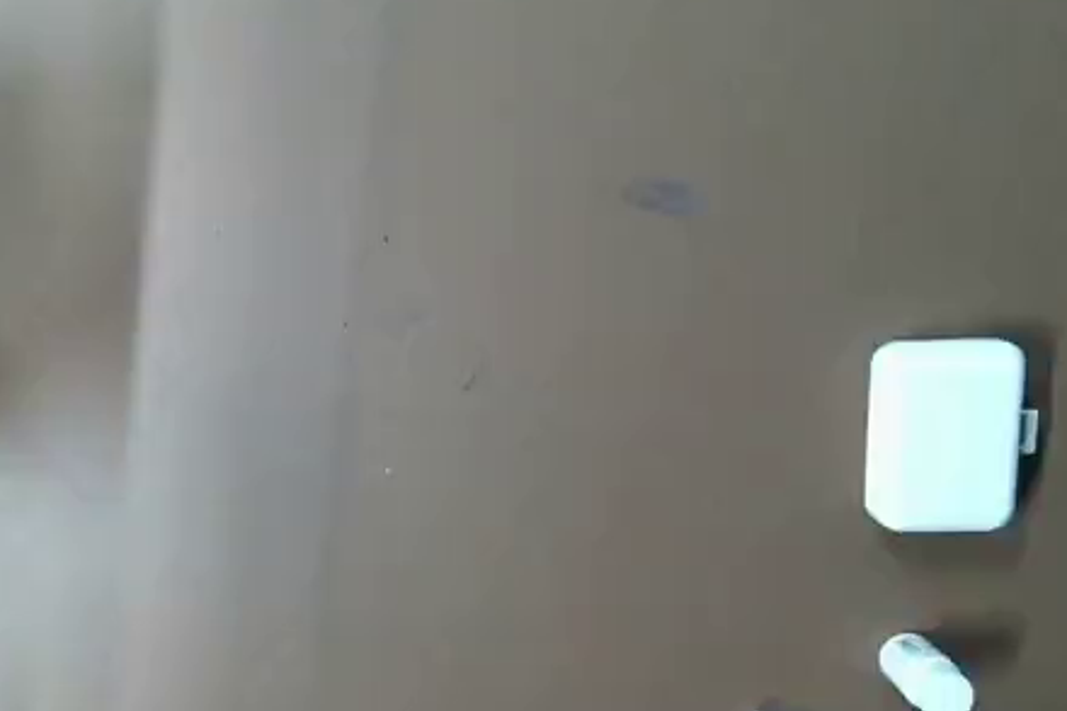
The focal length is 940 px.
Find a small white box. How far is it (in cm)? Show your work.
Position in the image: (944, 406)
Edges: (946, 340), (946, 530)
Size in pixels = 530 - 340 = 190 px
Physical size ≈ 10.6 cm
Depth = focal length × physical size / size in pixels = 940 × 10.6 / 190 = 52.4 cm
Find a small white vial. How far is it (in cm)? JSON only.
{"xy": [917, 668], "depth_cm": 54.4}
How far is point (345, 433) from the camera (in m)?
0.59
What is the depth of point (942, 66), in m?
0.52
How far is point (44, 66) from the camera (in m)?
0.57
